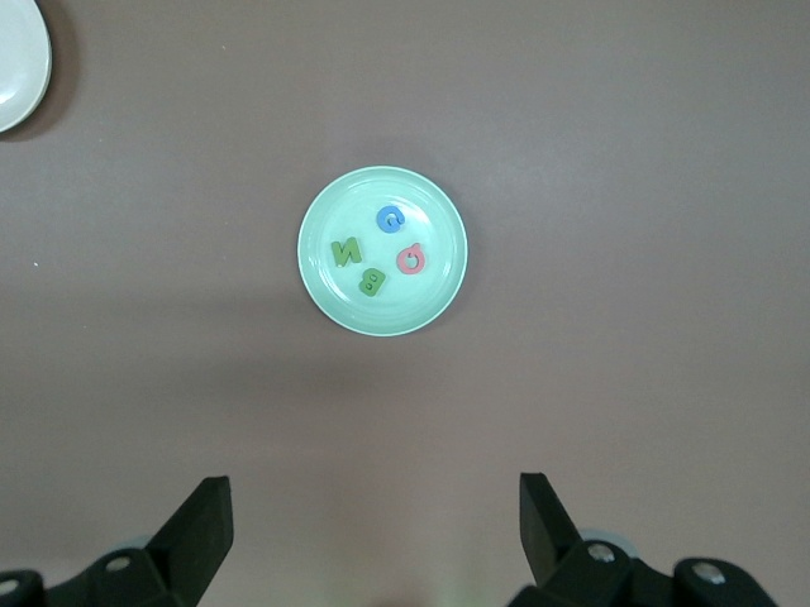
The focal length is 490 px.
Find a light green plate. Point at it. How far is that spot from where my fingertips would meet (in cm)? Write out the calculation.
Where the fingertips would meet: pixel (375, 483), depth: about 16.4 cm
Light green plate: pixel (381, 239), depth: about 59.1 cm
Ahead = object depth - fingertip depth = 59.1 - 16.4 = 42.7 cm
Right of the fingertips: about -2.1 cm
Down from the fingertips: about -13.9 cm
Straight-line distance = sqrt(ahead^2 + right^2 + down^2) = sqrt(42.7^2 + (-2.1)^2 + (-13.9)^2) = 45.0 cm
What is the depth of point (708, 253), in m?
0.59
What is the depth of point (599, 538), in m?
0.64
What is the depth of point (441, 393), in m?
0.62
